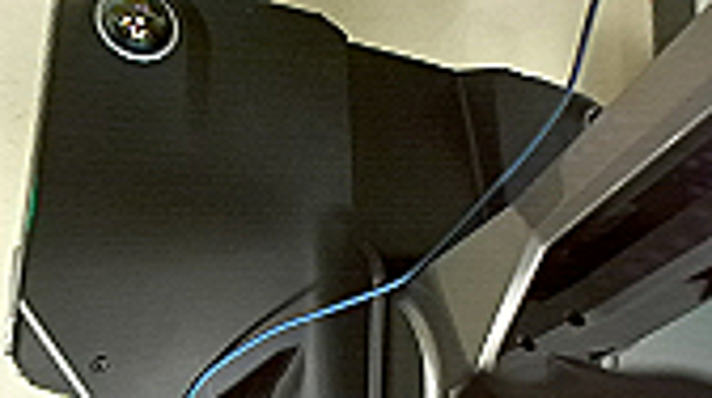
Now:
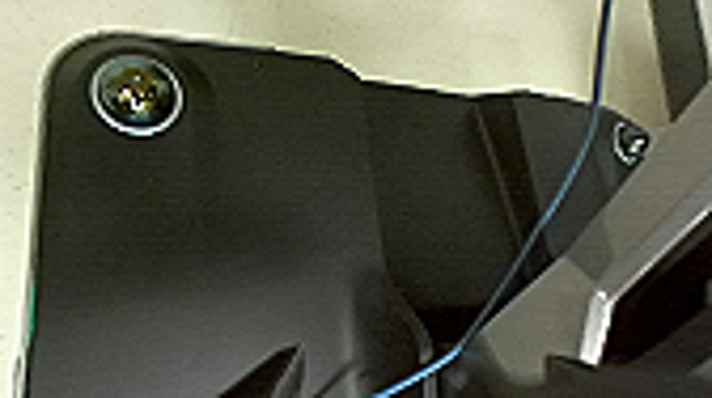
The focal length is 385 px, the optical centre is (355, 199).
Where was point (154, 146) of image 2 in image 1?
[149, 73]
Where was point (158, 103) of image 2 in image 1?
[156, 33]
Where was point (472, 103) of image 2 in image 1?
[457, 77]
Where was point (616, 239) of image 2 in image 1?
[551, 190]
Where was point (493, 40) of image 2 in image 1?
[492, 26]
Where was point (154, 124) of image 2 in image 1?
[150, 53]
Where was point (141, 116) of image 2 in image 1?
[140, 43]
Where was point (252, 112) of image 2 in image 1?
[242, 53]
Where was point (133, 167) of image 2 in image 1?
[129, 89]
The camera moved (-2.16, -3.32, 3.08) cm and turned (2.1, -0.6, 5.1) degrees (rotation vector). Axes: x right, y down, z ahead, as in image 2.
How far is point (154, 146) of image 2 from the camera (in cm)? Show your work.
Match in image 1: (149, 73)
Lens distortion: small
Without the rotation = (149, 73) rotated by (-2.1, 0.6, -5.1) degrees = (147, 107)
Disparity in y = 107 - 146 = -39 px
Pixels from centre = 107 - 199 = -92 px
Depth = (focal length * move down - pixels from centre * move ahead) / disparity = (385 * (-3.32) - (-92) * 3.08) / (-39) = (-1278.2 - (-283.36)) / (-39) = -994.84 / (-39) = 25.5 cm
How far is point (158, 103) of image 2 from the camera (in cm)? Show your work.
Match in image 1: (156, 33)
Lens distortion: small
Without the rotation = (156, 33) rotated by (-2.1, 0.6, -5.1) degrees = (151, 68)
Disparity in y = 68 - 103 = -35 px
Pixels from centre = 68 - 199 = -131 px
Depth = (focal length * move down - pixels from centre * move ahead) / disparity = (385 * (-3.32) - (-131) * 3.08) / (-35) = (-1278.2 - (-403.48)) / (-35) = -874.72 / (-35) = 25.0 cm
